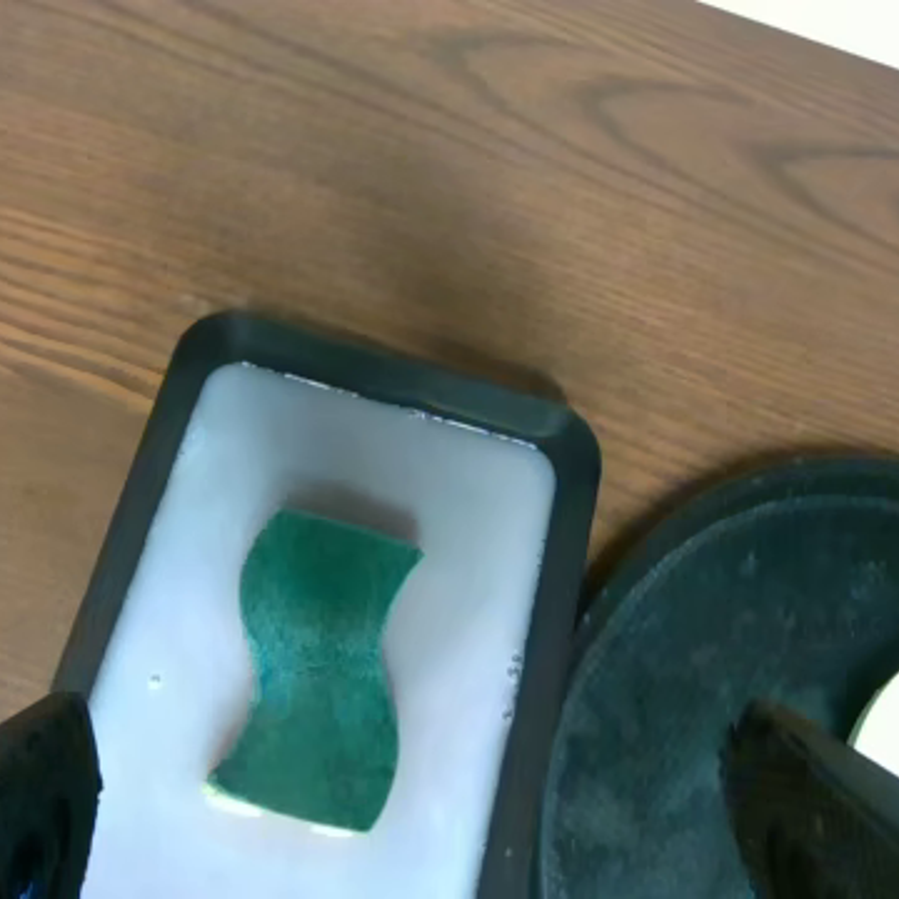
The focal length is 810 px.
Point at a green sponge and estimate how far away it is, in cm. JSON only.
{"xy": [310, 765], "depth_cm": 30.5}
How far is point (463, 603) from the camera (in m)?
0.360
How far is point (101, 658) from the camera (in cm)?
32.6
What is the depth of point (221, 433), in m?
0.365
